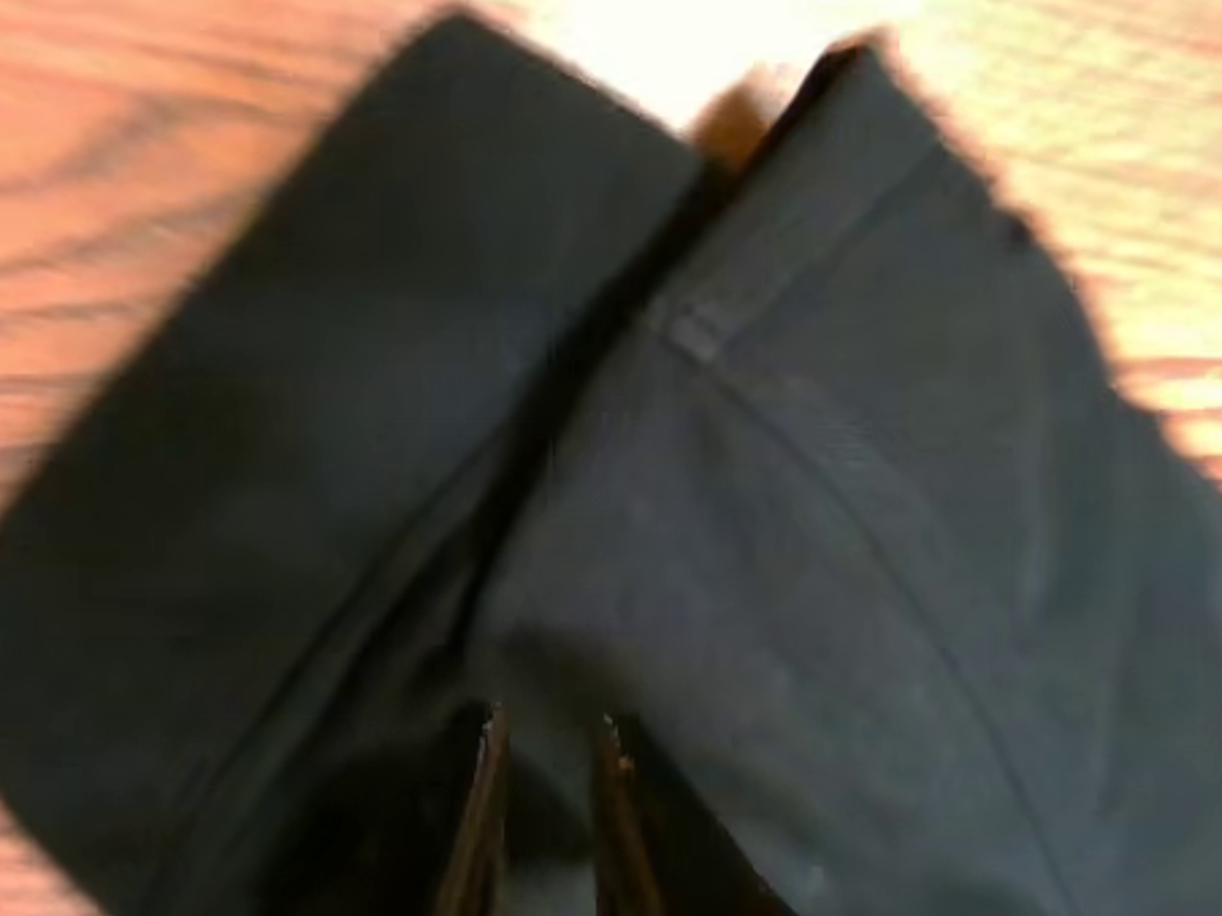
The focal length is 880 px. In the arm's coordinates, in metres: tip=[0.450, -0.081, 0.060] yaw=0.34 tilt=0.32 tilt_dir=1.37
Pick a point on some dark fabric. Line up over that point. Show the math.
Dark fabric: at (573, 443)
Where the gripper would land: (492, 558)
Gap right in the picture ≈ 0.015 m
Gap up in the picture ≈ 0.021 m
Picture right, in the arm's axes = (cos(yaw), sin(yaw)) = (cos(0.34), sin(0.34)) = (0.943, 0.333)
Picture up, in the arm's axes = (-sin(yaw), cos(yaw)) = (-0.333, 0.943)
Move = gap right × picture right + gap up × picture up = 0.015 × (0.943, 0.333) + 0.021 × (-0.333, 0.943) = (0.007, 0.025) m
New position = tip + move = (0.450, -0.081) + (0.007, 0.025) = (0.457, -0.056) m
Length of the move = √(0.007² + 0.025²) = 0.026 m
Already lined up (within 0.02 m)? 0.026 ≥ 0.02, so no
